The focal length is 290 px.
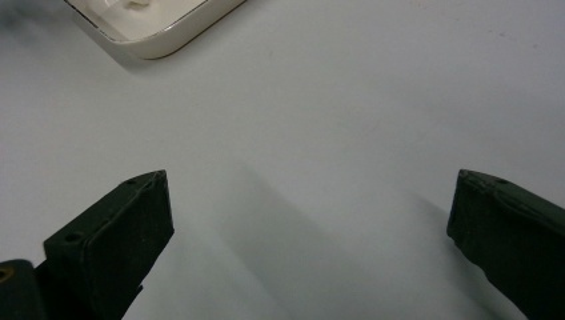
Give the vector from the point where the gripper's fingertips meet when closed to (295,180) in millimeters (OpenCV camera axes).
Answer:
(-3, 2, 7)

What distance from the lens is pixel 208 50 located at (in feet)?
0.59

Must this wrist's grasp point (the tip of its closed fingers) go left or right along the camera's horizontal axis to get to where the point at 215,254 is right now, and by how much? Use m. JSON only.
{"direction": "left", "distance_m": 0.034}

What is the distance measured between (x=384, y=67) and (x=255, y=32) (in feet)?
0.27

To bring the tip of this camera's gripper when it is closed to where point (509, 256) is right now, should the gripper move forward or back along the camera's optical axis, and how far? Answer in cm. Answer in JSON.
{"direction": "back", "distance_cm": 4.6}

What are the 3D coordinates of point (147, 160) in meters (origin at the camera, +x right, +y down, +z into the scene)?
(-0.066, 0.000, 0.141)

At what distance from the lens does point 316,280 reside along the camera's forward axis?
9.8cm

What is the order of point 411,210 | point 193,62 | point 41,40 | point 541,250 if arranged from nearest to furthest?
point 541,250
point 411,210
point 193,62
point 41,40

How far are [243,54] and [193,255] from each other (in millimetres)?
116

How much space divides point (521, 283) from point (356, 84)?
101mm

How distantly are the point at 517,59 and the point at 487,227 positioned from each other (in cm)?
10.2

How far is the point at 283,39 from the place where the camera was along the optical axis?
17.0 cm

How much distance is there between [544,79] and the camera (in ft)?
0.40

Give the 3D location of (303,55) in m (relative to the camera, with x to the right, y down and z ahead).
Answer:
(0.012, -0.058, 0.160)

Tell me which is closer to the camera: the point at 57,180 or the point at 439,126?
the point at 439,126

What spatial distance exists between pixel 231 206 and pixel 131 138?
74 mm

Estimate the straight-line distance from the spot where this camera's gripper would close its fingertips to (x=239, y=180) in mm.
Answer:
30

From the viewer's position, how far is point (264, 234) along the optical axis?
0.11 m

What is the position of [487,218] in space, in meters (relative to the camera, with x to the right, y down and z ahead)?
(0.051, 0.014, 0.071)

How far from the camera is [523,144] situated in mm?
108

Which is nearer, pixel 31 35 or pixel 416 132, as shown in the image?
pixel 416 132

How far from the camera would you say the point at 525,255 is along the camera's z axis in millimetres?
63

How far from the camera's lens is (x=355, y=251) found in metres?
0.10

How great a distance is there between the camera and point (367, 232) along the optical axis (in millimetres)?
103

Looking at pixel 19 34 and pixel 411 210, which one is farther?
pixel 19 34

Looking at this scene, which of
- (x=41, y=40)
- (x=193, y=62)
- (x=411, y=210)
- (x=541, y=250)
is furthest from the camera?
(x=41, y=40)

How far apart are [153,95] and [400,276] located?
15.3 cm
